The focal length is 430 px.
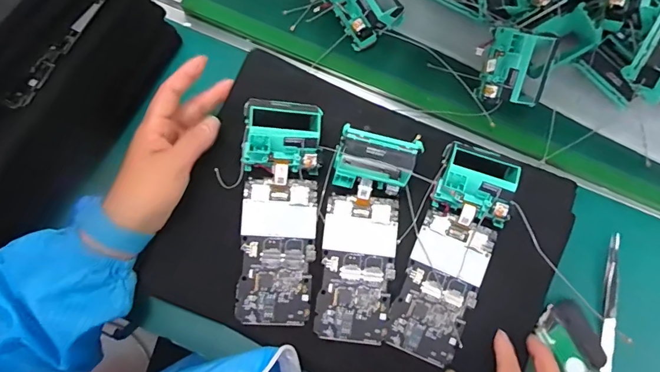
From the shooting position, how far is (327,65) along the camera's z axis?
452 millimetres

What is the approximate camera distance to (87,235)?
335 millimetres

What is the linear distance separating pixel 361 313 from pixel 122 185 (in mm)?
226

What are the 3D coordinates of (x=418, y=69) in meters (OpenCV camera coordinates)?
(0.093, -0.122, 0.450)

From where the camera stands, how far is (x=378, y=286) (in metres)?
0.385

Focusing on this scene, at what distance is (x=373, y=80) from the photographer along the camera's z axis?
0.453 metres

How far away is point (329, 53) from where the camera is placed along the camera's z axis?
0.448m

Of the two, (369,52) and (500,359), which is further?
(369,52)

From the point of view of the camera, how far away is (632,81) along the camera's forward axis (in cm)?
37.8

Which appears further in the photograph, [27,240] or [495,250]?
[495,250]

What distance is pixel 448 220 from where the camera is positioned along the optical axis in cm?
39.6

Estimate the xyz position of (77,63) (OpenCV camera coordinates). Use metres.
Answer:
(-0.207, -0.100, 0.350)

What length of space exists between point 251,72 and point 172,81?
78 mm

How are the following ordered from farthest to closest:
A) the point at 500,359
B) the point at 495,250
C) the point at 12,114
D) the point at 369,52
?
the point at 369,52, the point at 495,250, the point at 500,359, the point at 12,114

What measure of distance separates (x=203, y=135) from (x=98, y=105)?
0.385 feet

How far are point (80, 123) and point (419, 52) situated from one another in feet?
1.101

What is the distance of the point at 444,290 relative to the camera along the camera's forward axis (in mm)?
384

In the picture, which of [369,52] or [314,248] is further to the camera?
[369,52]

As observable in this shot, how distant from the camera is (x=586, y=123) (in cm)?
42.6

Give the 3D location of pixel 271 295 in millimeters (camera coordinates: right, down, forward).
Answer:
(-52, 97, 379)

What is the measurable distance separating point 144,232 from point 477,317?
299mm

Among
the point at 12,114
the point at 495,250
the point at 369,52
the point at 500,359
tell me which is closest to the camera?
the point at 12,114

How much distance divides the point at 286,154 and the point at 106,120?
0.604 feet
